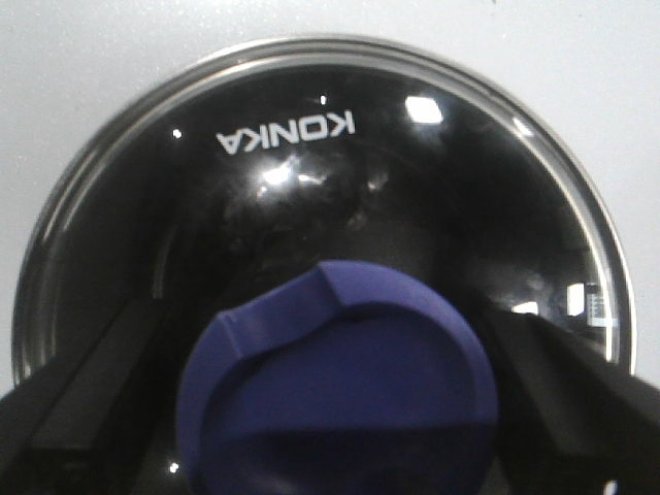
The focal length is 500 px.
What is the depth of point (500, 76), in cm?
22.6
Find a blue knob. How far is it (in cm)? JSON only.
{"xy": [334, 388], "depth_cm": 9.7}
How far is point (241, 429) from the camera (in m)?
0.10
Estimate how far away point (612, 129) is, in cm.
22.8
